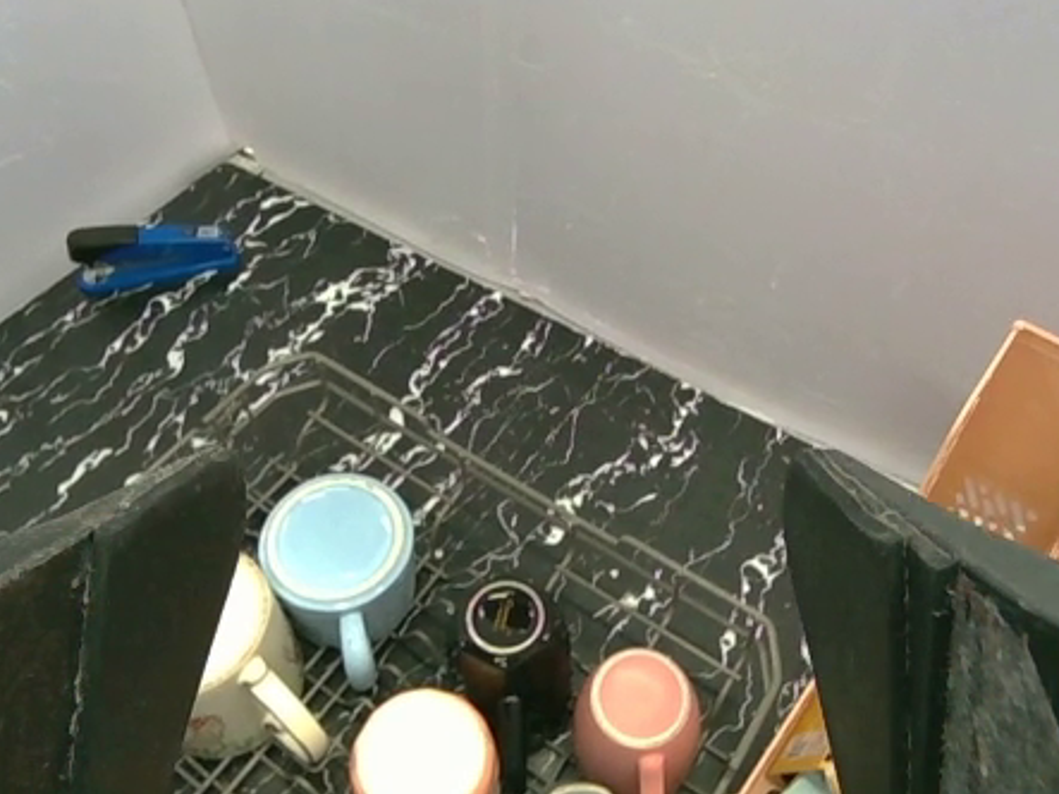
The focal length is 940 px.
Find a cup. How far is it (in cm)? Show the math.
Pixel: (338, 539)
Edges: (287, 498), (402, 619)
Size in the image = √((402 - 287)² + (619 - 498)²) = 167 px
Physical size ≈ 11.6 cm
Depth = focal length × physical size / size in the image = 940 × 11.6 / 167 = 65.3 cm
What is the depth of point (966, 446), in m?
0.588
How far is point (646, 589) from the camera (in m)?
0.711
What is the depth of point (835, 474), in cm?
12.6
